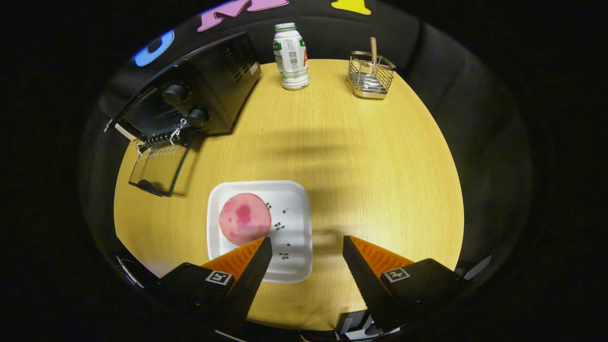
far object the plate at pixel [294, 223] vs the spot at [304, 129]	The spot at [304, 129].
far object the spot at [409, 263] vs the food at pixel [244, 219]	The food at pixel [244, 219].
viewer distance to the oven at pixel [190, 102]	15.5 cm.
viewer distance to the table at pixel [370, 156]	23.4 cm.
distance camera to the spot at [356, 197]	21.5 cm.
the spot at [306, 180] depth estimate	23.0 cm.
